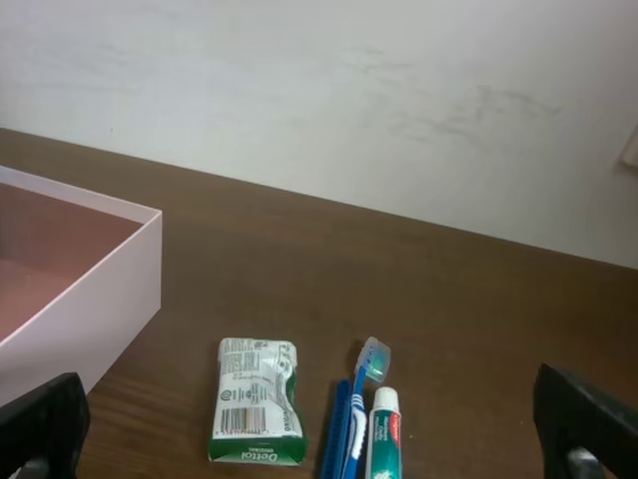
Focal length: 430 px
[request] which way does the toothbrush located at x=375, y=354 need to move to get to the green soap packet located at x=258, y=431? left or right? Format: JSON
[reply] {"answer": "left"}
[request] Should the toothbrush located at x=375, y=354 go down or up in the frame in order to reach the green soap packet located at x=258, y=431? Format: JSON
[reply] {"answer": "down"}
